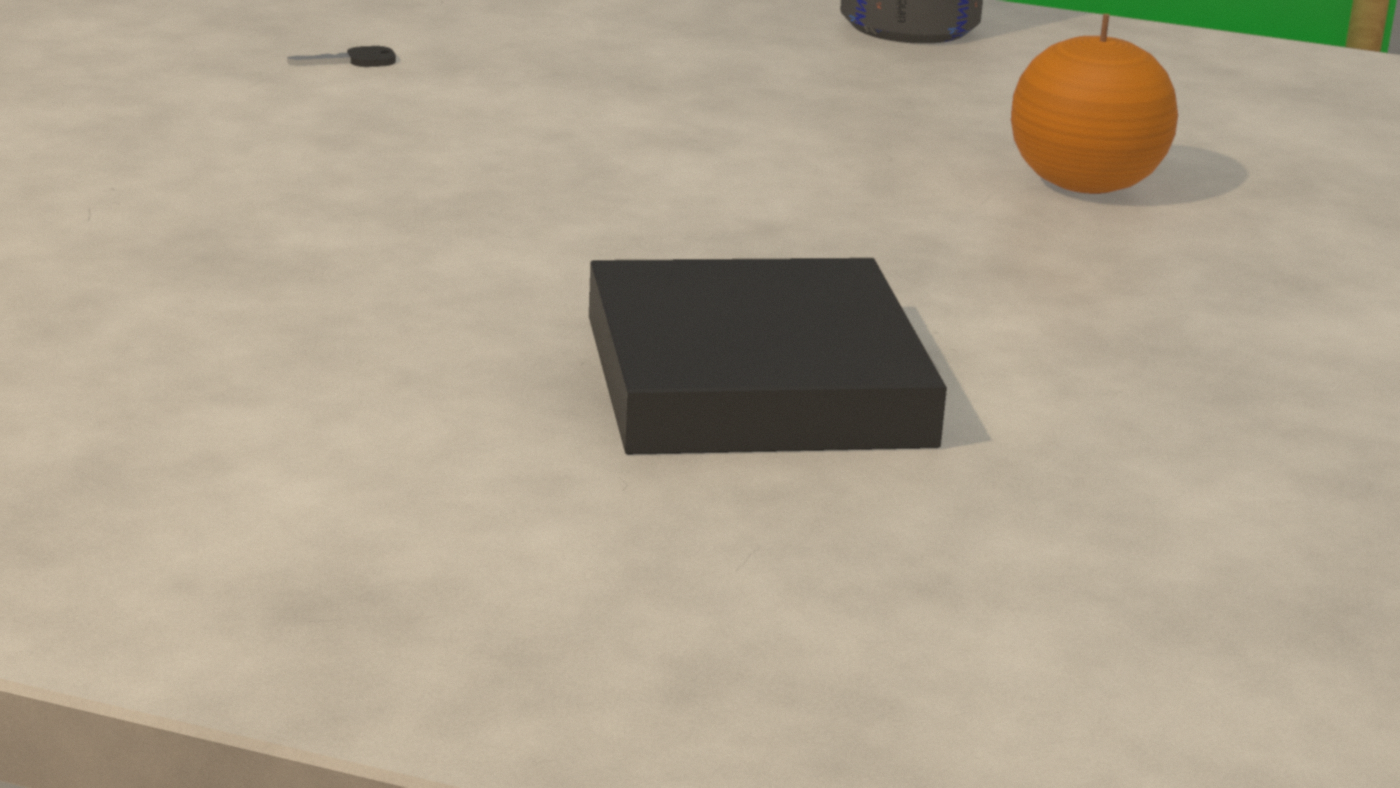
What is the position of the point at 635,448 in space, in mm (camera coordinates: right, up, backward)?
(-19, -16, -709)

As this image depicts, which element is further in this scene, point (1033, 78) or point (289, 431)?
point (1033, 78)

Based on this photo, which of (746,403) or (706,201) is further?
(706,201)

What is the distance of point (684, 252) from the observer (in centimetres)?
85.8

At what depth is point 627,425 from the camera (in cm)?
70.6

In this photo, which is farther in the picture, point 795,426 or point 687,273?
point 687,273

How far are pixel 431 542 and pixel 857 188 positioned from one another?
0.32 metres

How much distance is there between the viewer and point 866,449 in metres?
0.72

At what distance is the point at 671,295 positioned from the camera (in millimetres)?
766

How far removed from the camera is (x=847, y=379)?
71.5 cm

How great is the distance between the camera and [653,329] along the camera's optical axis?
2.433 feet

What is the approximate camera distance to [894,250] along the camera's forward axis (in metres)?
0.87

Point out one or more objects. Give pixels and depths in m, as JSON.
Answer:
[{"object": "key", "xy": [351, 57], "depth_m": 1.032}]

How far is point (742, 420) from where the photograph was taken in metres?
0.71

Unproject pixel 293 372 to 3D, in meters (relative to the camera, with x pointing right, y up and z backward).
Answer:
(-0.125, 0.007, -0.751)

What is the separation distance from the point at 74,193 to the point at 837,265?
0.934 feet

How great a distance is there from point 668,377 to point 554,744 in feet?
0.55

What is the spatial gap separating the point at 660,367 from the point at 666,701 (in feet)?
0.49
